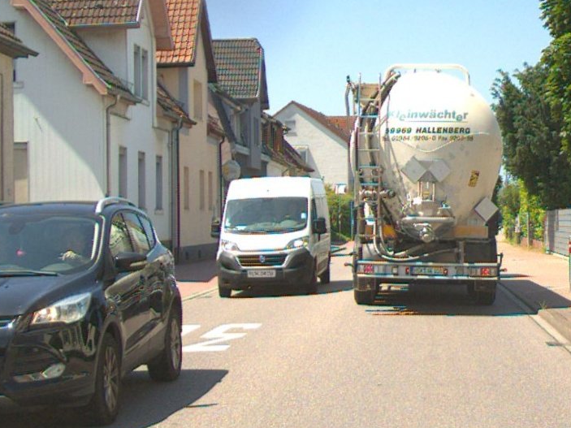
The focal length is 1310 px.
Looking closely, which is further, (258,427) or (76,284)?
(76,284)

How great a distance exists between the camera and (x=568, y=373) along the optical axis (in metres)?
12.7

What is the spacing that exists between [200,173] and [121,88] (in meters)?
12.4

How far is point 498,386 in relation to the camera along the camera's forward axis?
1179 centimetres

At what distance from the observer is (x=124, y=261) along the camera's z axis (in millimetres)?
11115

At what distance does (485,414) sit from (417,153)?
10.7 m

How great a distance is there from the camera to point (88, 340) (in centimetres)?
993

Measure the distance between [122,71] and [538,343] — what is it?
22.6 metres

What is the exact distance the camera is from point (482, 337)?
16946mm

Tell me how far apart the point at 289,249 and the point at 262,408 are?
56.3 ft

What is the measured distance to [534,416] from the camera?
10.0m

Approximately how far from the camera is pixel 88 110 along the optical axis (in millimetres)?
34038

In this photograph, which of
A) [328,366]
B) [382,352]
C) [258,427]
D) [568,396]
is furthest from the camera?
[382,352]

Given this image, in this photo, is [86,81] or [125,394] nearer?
[125,394]

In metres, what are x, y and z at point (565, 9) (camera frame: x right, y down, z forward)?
(4.07, -2.85, 18.82)

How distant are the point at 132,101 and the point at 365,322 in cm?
1784

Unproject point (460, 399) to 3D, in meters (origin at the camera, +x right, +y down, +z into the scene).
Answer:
(1.46, 1.50, 10.95)

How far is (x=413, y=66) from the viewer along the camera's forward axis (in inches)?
835

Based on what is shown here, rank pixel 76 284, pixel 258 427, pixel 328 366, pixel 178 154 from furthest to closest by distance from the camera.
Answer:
pixel 178 154 → pixel 328 366 → pixel 76 284 → pixel 258 427

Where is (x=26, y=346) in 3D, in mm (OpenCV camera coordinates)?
(-1868, 920, 9868)

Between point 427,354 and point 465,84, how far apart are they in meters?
7.08

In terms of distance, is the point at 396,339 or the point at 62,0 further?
the point at 62,0

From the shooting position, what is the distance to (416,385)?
39.3ft
